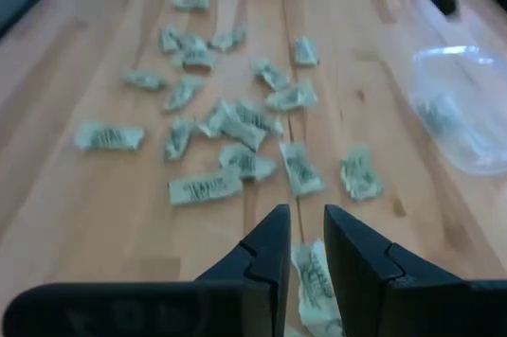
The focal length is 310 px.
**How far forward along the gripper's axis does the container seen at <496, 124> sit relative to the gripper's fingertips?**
21.7 cm ahead.

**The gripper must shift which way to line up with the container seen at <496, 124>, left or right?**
Right, judging by the image.

